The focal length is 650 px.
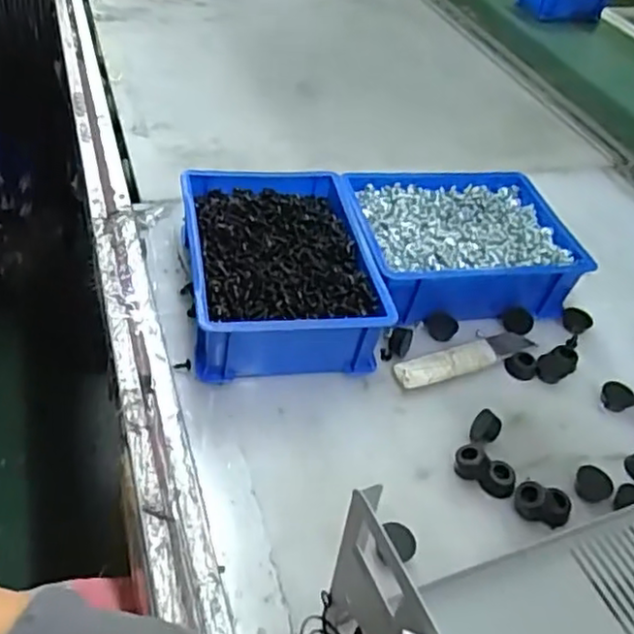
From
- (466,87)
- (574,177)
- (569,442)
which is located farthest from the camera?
(466,87)

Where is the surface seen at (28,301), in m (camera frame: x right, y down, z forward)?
(-0.566, -0.031, 1.250)

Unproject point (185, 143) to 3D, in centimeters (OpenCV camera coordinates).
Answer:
(-14.6, -19.3, 70.6)

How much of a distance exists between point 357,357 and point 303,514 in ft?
0.421

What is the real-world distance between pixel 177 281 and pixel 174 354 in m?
0.086

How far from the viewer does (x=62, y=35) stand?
2.786ft

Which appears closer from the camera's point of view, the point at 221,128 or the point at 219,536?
the point at 219,536

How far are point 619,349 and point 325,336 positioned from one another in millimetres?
280

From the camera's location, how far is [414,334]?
0.553m

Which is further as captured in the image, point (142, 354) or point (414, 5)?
point (414, 5)

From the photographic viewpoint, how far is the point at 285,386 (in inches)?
19.80

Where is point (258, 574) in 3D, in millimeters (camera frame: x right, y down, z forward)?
(-36, 152, 399)

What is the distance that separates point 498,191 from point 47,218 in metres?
0.914

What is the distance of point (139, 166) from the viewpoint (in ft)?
2.260

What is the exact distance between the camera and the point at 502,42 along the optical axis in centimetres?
102.8

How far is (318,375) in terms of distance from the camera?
51.3 cm

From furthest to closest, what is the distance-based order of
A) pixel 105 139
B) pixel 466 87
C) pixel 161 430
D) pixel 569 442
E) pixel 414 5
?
1. pixel 414 5
2. pixel 466 87
3. pixel 105 139
4. pixel 569 442
5. pixel 161 430

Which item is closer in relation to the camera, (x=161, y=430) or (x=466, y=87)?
(x=161, y=430)

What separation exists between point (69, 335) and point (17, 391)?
142mm

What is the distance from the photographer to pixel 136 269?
564mm

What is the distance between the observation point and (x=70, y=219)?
4.086 feet

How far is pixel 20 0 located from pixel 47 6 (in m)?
0.049

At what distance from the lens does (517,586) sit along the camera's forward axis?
40.1 centimetres
